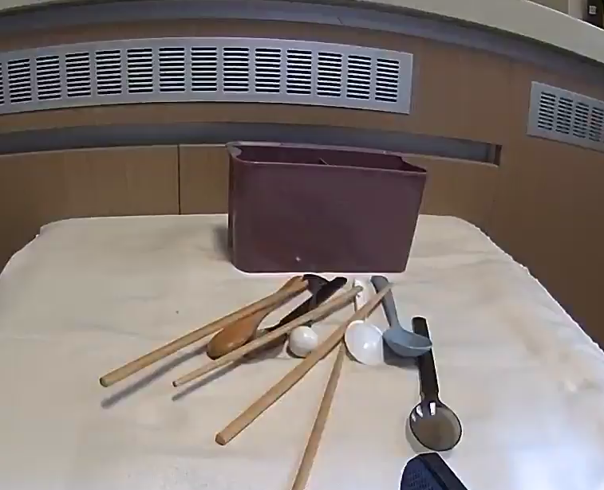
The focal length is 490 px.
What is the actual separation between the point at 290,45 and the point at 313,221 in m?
0.243

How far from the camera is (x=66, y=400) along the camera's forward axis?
0.879 feet

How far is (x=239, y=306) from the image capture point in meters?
0.398

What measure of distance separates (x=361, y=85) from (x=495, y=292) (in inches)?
11.64

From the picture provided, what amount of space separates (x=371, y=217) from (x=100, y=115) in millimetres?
338

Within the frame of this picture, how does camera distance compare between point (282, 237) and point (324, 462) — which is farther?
point (282, 237)

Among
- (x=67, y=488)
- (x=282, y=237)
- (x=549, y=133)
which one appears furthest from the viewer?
(x=549, y=133)

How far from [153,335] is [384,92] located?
42.4 centimetres

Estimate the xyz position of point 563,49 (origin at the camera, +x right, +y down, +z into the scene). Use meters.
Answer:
(0.386, -0.284, 0.593)

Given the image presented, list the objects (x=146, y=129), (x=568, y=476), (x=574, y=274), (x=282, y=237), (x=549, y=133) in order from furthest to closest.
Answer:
(x=574, y=274) → (x=549, y=133) → (x=146, y=129) → (x=282, y=237) → (x=568, y=476)

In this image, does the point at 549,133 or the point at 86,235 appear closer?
the point at 86,235

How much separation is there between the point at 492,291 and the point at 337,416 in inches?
9.67

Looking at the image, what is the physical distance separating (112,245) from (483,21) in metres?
0.532

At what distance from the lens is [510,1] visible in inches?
21.83

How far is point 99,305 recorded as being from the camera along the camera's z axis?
0.378 meters

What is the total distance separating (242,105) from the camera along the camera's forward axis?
1.881 feet

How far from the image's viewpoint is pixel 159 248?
492 millimetres

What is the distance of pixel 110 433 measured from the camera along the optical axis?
24.9 centimetres

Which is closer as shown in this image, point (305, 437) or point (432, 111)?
point (305, 437)

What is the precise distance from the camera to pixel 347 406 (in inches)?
11.69

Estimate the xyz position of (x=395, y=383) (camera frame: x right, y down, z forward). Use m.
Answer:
(0.066, 0.092, 0.324)

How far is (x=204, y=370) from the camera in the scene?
300 mm

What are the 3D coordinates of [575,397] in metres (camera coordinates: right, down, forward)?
(0.213, 0.104, 0.319)
